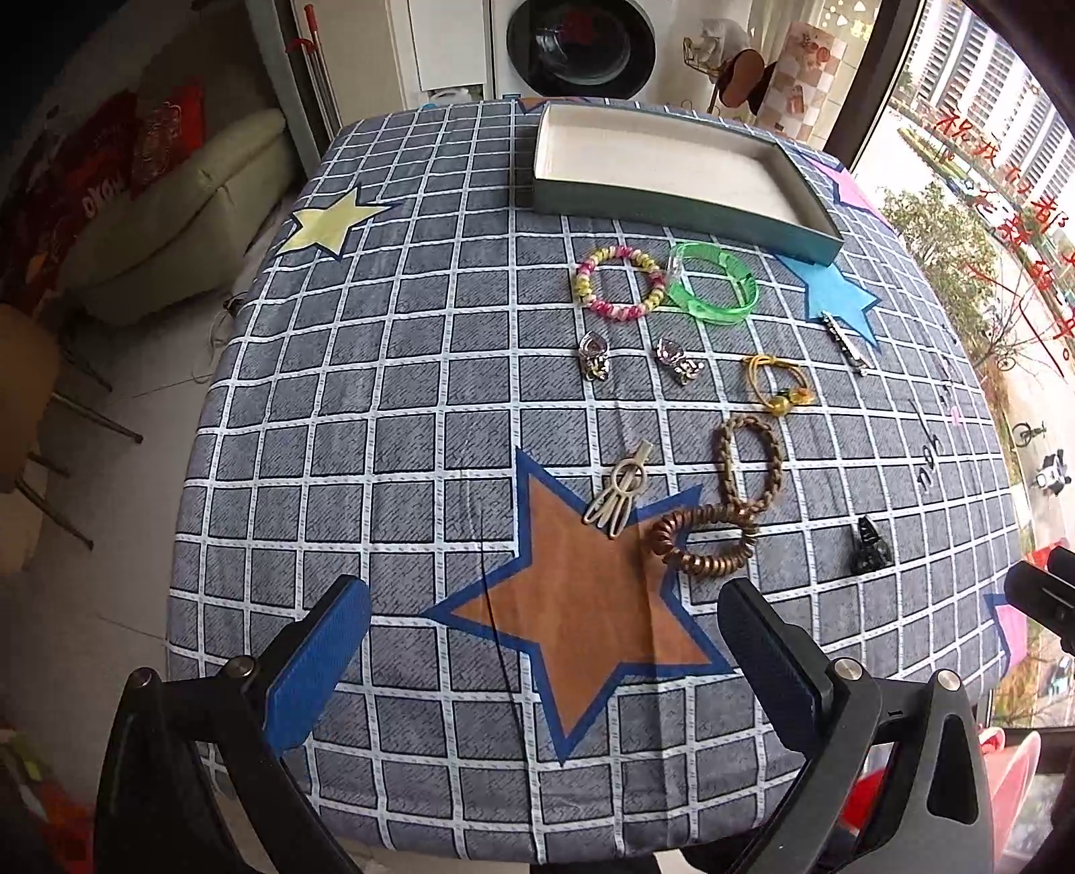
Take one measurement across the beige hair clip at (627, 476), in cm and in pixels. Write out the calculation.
Real size ≈ 5.3 cm
Edges: (599, 528), (647, 441)
Size in the image = sqrt((647 - 599)^2 + (528 - 441)^2) = 99 px
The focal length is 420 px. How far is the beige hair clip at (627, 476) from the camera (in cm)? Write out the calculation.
Depth = focal length * real size / size in the image = 420 * 5.3 / 99 = 22.5 cm
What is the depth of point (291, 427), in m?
0.230
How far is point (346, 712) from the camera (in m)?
0.173
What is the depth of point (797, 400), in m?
0.230
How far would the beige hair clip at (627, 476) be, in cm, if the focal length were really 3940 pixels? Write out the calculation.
Depth = focal length * real size / size in the image = 3940 * 5.3 / 99 = 210.9 cm
